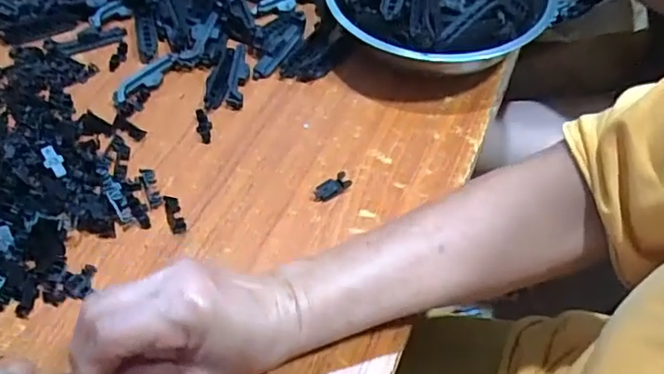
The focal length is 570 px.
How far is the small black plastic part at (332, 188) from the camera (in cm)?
44.7
